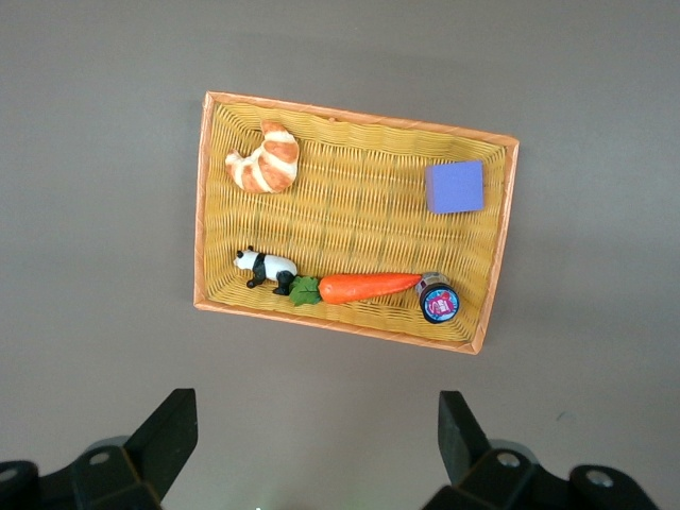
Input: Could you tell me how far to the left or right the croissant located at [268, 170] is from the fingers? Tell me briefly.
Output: From here, 88 millimetres left.
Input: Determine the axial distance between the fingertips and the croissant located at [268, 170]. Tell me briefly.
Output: About 383 millimetres.
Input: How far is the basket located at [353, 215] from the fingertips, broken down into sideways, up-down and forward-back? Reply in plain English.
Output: To get to the basket located at [353, 215]: 24 millimetres right, 88 millimetres up and 431 millimetres forward.
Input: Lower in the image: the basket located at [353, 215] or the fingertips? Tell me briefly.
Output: In the image, the fingertips appear lower than the basket located at [353, 215].
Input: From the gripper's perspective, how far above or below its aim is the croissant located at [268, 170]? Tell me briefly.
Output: 145 millimetres up in the tool frame.
